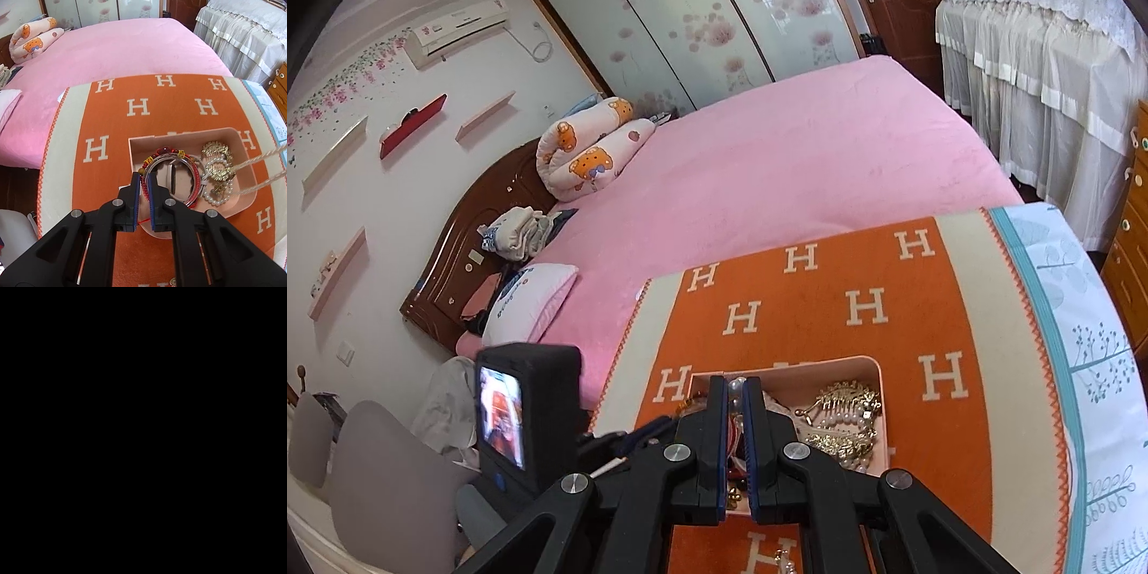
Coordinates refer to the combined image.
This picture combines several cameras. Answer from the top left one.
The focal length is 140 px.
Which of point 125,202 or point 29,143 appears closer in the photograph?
point 125,202

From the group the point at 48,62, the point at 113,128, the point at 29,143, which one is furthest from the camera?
the point at 48,62

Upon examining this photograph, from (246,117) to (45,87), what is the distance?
964 mm

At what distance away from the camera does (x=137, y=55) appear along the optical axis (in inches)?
26.80

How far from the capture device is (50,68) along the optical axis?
737 mm

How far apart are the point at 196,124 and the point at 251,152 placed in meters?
0.150

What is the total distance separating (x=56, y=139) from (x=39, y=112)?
1.404ft

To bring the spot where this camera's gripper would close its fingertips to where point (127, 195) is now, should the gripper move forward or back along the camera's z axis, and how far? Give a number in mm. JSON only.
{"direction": "back", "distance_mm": 46}

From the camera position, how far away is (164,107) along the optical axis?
0.979ft

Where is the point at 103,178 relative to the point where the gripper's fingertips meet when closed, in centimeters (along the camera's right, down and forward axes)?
(-7.2, 3.1, 9.6)

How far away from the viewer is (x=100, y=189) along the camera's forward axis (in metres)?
0.218

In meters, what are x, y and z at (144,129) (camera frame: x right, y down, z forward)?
(0.002, -0.027, 0.271)

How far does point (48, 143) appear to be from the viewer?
0.260 metres

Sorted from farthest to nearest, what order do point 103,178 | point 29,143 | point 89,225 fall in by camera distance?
point 29,143 > point 103,178 > point 89,225

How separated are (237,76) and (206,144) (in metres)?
1.594

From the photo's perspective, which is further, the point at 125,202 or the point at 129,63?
the point at 129,63

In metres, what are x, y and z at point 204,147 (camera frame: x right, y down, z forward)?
(0.112, 0.007, 0.236)

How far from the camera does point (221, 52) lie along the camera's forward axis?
133.4 cm

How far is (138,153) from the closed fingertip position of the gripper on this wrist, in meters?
0.103

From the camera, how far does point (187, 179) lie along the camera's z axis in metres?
0.218

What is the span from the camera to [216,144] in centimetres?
23.7

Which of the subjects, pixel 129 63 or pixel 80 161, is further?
pixel 129 63

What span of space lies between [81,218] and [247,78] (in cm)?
169.8

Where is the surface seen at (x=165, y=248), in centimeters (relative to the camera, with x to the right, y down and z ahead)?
(3.4, 16.9, 16.9)

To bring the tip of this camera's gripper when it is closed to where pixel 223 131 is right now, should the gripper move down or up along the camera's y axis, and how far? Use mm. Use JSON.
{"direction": "up", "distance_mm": 51}

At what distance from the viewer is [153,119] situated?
11.11 inches

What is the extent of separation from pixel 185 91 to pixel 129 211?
32.4 centimetres
